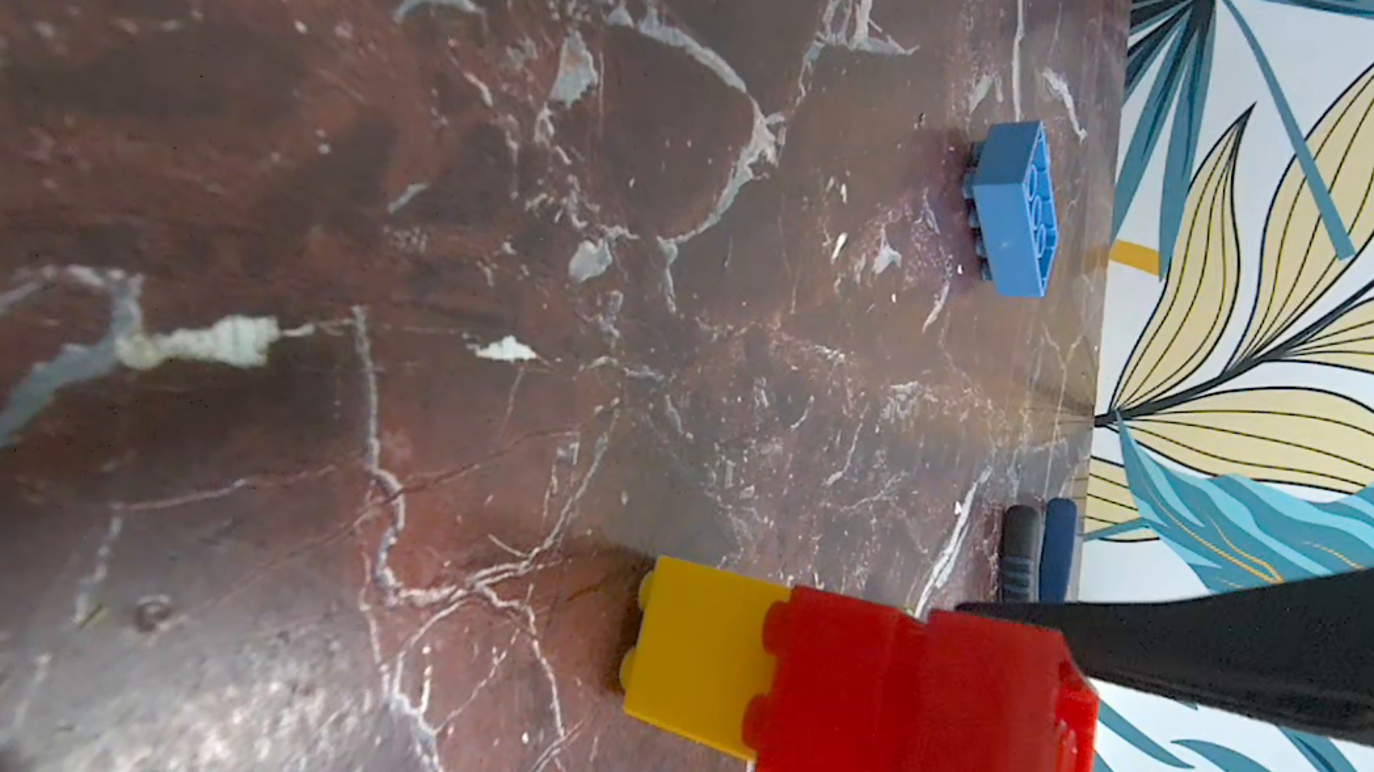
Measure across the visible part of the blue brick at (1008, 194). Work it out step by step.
Real span ≈ 7.2 cm
Endpoints: (1000, 123), (1022, 298)
Span in pixels = √((1022 − 1000)² + (298 − 123)²) = 176 px
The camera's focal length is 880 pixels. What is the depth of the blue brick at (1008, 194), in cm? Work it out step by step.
Distance = focal length × real span ÷ span in pixels = 880 × 7.2 ÷ 176 = 36.0 cm
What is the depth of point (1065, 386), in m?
0.567
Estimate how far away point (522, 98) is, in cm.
15.1
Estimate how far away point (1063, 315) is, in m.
0.544
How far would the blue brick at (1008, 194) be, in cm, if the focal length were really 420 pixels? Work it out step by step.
Distance = focal length × real span ÷ span in pixels = 420 × 7.2 ÷ 176 = 17.2 cm
